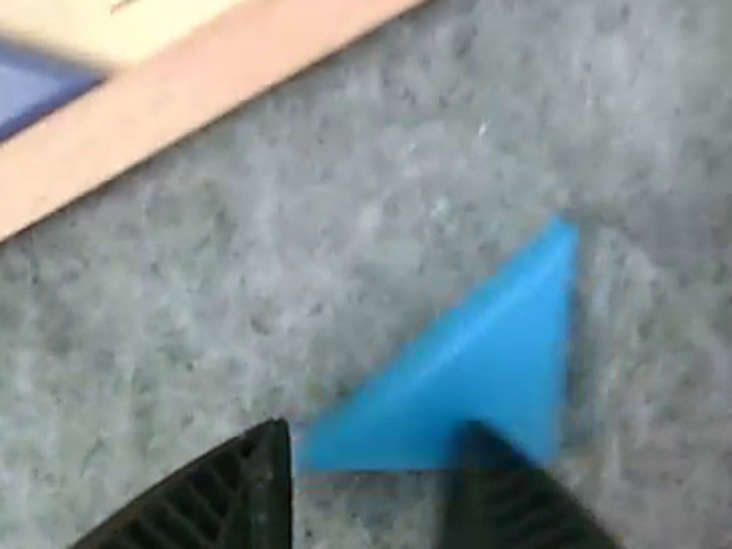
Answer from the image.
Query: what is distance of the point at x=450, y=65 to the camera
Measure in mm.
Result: 117 mm
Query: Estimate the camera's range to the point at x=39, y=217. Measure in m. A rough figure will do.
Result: 0.11 m
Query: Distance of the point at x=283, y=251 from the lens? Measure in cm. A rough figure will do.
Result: 12 cm
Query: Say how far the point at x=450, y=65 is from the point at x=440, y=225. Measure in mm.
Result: 21 mm
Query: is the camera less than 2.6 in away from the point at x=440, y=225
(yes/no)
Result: no
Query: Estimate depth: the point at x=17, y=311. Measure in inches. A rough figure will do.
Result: 5 in
